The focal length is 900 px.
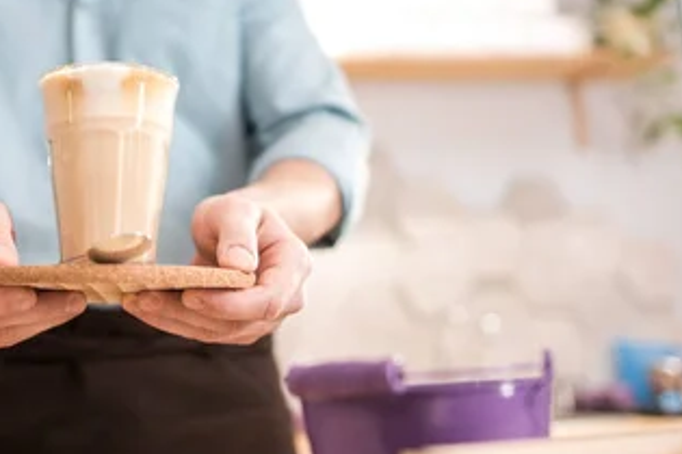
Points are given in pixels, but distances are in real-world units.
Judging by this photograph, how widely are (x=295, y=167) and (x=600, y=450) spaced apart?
32.3 inches

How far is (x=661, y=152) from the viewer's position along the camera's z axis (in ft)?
11.2

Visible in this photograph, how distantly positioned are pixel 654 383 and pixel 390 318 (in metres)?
0.80

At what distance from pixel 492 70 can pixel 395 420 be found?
8.17 feet

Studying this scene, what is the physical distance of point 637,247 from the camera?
3.31 metres

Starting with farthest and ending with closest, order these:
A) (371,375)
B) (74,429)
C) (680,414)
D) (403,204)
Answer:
(403,204)
(680,414)
(74,429)
(371,375)

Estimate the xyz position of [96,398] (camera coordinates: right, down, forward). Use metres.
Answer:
(-0.32, 0.23, 1.15)

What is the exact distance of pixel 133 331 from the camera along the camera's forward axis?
120 cm

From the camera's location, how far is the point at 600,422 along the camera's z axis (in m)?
2.59

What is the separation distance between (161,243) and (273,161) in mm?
198

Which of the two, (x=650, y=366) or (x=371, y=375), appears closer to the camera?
(x=371, y=375)

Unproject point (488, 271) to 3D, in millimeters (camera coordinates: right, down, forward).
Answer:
(487, 148, 3138)

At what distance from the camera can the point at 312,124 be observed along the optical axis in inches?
50.3

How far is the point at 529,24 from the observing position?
2.93 m

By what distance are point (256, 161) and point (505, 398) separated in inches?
26.1

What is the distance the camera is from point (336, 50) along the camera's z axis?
2.75 m

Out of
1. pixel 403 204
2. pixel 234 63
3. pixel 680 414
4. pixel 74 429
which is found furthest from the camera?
pixel 403 204

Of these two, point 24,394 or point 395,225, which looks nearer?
point 24,394

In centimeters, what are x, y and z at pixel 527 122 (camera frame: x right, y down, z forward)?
(65, -37, 330)

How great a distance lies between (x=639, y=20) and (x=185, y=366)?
240 centimetres

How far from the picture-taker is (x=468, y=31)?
285cm

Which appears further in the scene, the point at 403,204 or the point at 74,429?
the point at 403,204

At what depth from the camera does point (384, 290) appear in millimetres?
3031
